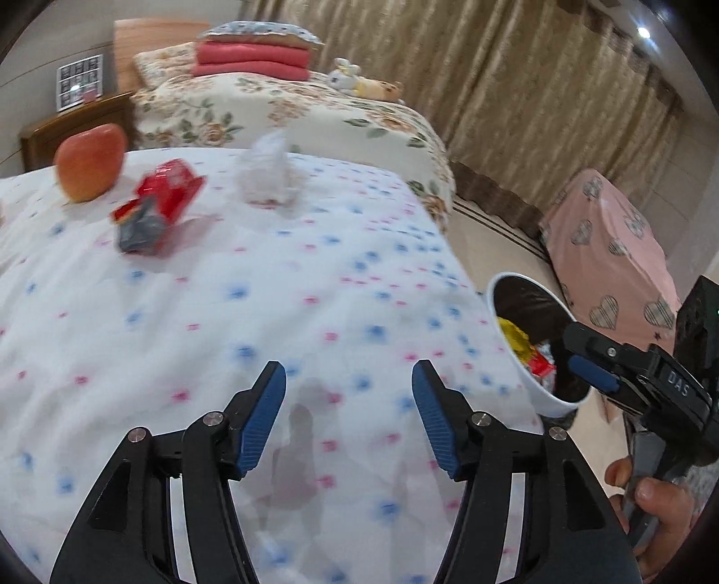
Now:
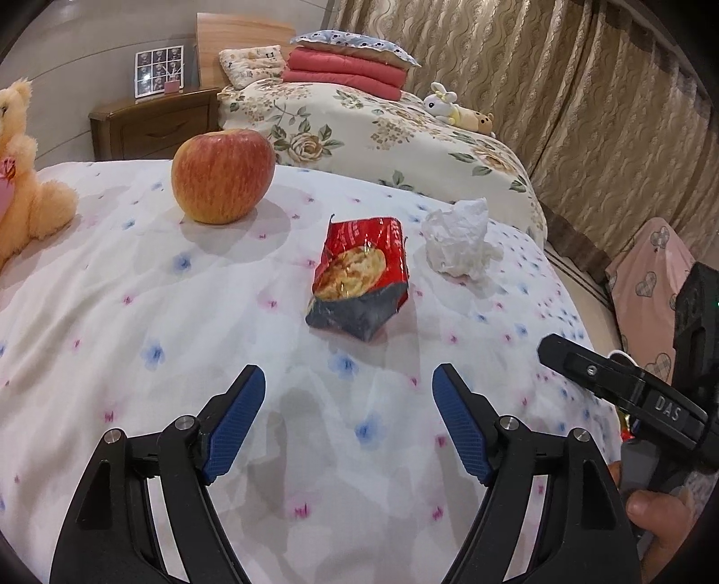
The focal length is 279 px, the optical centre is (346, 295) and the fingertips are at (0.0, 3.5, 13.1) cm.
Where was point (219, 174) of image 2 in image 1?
[80, 160]
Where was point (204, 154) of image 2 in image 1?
[71, 150]
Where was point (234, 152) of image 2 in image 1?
[88, 142]
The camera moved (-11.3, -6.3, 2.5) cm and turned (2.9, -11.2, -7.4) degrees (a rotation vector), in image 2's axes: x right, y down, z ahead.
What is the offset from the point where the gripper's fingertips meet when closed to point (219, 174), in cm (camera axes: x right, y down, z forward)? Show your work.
Match in image 1: (80, 160)
Lens distortion: too large to triangulate
Depth ~ 17.4 cm
Right of the camera ~ -9.2 cm
Down from the camera ~ -8.8 cm
Offset = (right, down, depth) - fingertips = (-9.2, -8.8, 17.4) - (0.0, 3.5, 13.1) = (-9.2, -12.3, 4.3) cm
Between the fingers? no
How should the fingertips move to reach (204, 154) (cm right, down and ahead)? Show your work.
Match in image 1: (71, 150)
Lens distortion: too large to triangulate
Depth ~ 16.6 cm
Right of the camera ~ -10.4 cm
Down from the camera ~ -10.4 cm
Offset = (right, down, depth) - fingertips = (-10.4, -10.4, 16.6) - (0.0, 3.5, 13.1) = (-10.4, -13.9, 3.5) cm
Between the fingers? no
